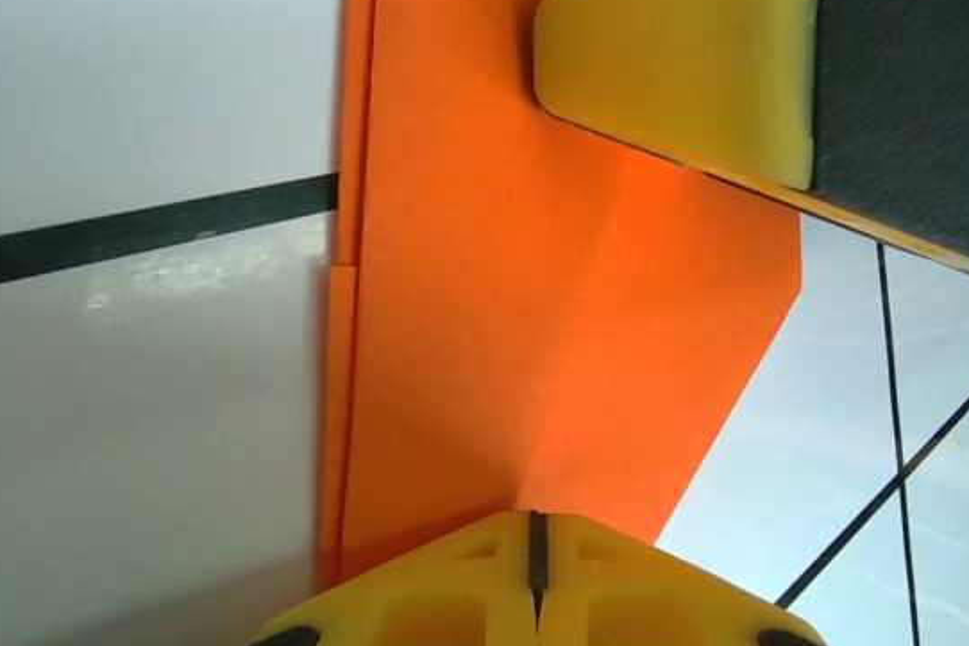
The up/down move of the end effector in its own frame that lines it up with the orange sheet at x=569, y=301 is 2.5 cm up.
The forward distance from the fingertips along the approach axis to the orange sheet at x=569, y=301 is 2.3 cm.
